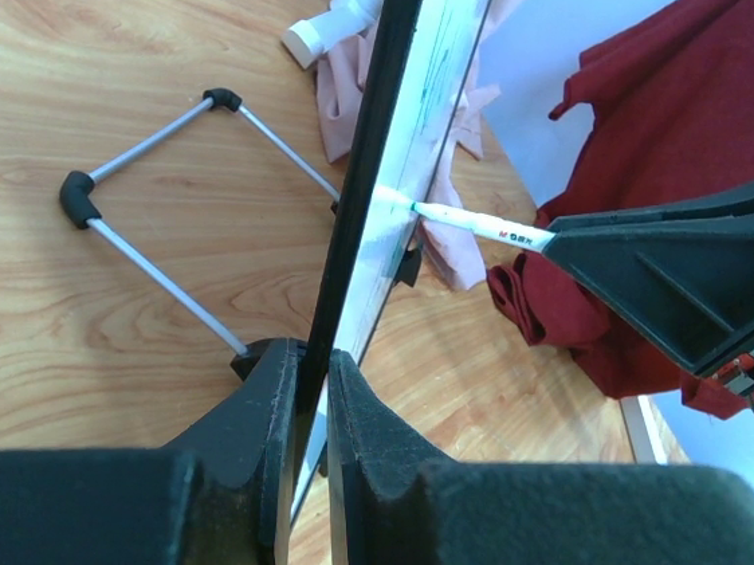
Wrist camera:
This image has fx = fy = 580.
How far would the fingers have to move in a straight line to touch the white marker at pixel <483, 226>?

142mm

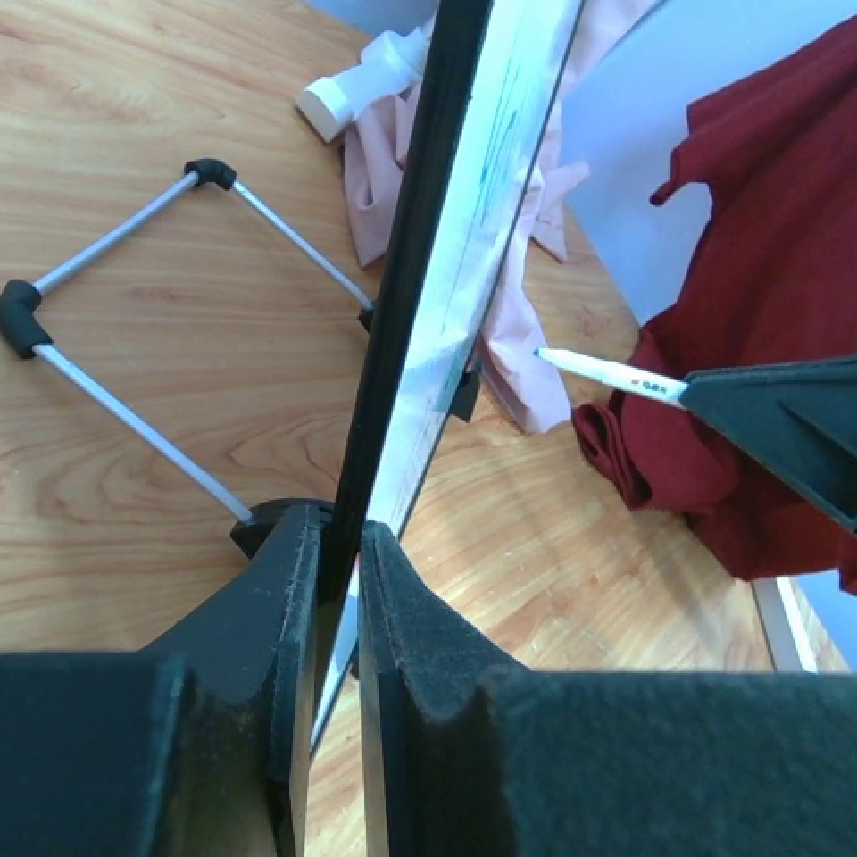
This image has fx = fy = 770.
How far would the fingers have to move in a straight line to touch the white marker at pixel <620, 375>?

213mm

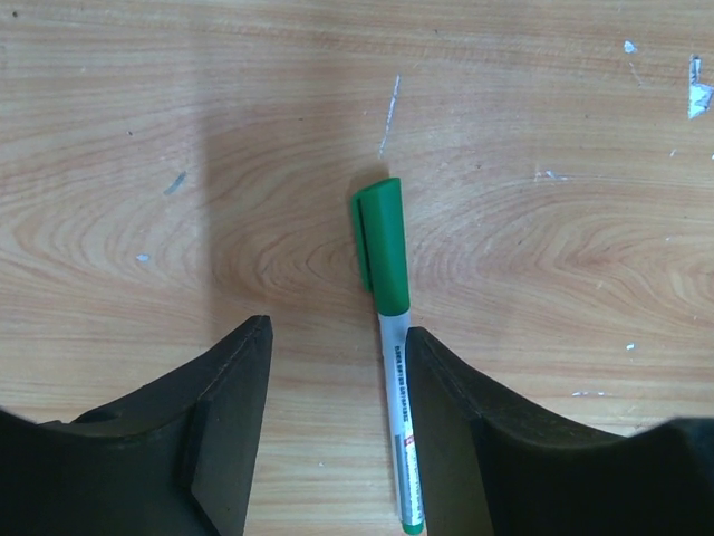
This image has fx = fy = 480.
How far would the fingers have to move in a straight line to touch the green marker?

42mm

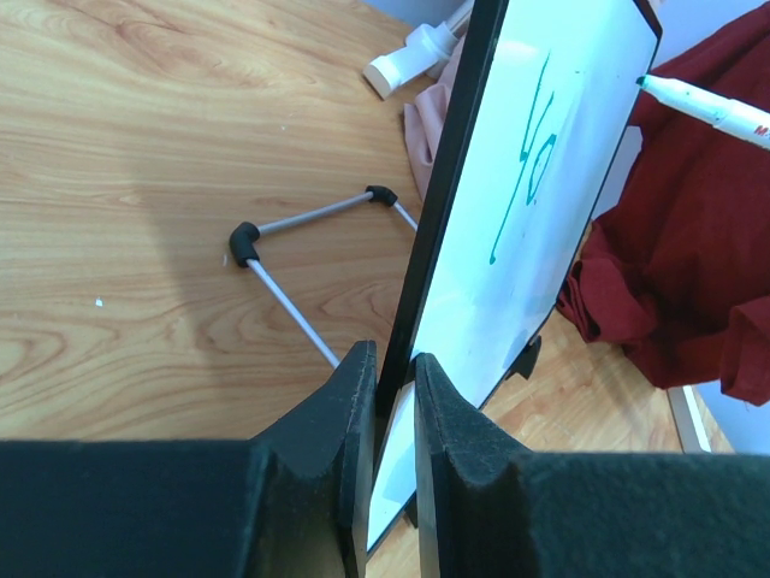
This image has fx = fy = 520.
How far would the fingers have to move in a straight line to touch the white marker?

138mm

